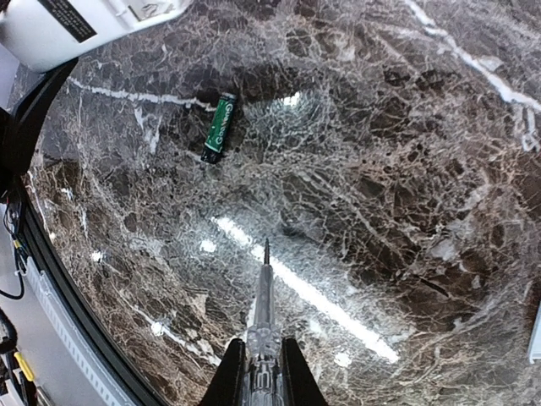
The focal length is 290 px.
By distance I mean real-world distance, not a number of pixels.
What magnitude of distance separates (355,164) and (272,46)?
3.27 inches

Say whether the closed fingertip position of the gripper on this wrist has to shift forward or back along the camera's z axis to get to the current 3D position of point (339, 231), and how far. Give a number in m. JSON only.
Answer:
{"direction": "forward", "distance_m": 0.048}

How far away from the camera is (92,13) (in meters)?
0.095

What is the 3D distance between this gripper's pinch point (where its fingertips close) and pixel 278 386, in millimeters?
30

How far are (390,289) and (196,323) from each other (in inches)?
5.13

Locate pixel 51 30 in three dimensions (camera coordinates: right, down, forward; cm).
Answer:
(-10.8, -8.8, 10.3)

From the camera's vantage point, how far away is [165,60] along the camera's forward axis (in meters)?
0.189

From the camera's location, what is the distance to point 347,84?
13.5 centimetres

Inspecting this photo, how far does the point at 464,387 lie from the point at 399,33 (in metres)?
0.194

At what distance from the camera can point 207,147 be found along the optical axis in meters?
0.166

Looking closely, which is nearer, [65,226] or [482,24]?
[482,24]

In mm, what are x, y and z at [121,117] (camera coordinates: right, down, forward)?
(-117, -71, 213)

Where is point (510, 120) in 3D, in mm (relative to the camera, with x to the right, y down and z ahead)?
(118, -40, 99)

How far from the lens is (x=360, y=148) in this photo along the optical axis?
0.134m

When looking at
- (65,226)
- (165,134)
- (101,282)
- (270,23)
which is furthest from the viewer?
(65,226)

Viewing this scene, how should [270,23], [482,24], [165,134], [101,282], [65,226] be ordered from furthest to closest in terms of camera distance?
[65,226] → [101,282] → [165,134] → [270,23] → [482,24]

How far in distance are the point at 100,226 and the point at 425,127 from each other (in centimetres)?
25.7

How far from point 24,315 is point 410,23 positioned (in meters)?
0.655

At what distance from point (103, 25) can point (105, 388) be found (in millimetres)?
359

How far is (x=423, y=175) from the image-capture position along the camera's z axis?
12.1cm

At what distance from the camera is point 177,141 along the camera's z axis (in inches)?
7.30

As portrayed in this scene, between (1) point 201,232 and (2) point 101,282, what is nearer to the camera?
(1) point 201,232

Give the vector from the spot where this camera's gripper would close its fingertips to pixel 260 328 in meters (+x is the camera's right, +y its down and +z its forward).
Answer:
(-0.001, -0.009, 0.000)

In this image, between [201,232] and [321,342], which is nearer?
[321,342]

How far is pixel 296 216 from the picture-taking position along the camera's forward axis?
0.151 meters

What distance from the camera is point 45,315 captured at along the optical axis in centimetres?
32.3

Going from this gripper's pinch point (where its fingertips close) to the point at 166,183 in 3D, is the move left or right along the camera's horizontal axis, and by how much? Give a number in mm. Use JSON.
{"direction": "left", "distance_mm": 66}
